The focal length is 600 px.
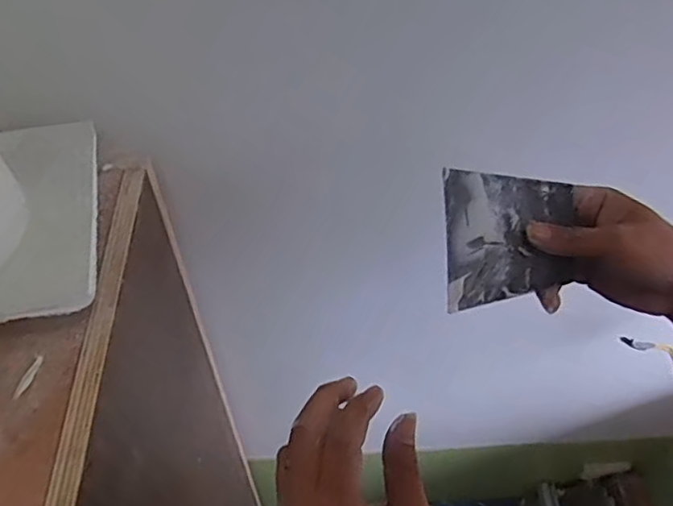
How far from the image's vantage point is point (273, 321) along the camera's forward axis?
3.338 feet

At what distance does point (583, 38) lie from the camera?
0.59 meters

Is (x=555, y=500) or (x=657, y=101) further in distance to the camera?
(x=555, y=500)

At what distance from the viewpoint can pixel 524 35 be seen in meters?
0.61

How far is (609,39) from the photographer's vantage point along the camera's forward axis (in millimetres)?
578

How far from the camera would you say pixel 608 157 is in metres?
0.72

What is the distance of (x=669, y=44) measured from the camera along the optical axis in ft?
1.80

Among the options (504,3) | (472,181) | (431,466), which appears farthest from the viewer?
(431,466)

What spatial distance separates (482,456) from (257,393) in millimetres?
878

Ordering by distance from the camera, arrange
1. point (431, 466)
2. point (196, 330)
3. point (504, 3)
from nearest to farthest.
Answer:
point (504, 3) → point (196, 330) → point (431, 466)

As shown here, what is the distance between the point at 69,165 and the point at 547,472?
1530mm

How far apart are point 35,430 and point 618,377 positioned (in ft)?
3.12

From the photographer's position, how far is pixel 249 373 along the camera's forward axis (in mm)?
1043

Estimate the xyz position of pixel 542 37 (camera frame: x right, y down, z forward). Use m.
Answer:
(0.210, -0.219, 0.605)

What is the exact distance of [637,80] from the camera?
2.001 feet

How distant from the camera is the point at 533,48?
0.62m

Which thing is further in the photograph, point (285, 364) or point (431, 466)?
point (431, 466)

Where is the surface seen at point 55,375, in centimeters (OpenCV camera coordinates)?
(-20.0, 8.8, 42.5)

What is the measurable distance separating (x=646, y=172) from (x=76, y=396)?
0.66 meters

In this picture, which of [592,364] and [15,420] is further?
[592,364]

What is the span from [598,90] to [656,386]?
63.0cm

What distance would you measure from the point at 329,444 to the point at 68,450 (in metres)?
0.18

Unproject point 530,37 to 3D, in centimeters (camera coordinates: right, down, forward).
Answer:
(19.9, -22.1, 61.0)
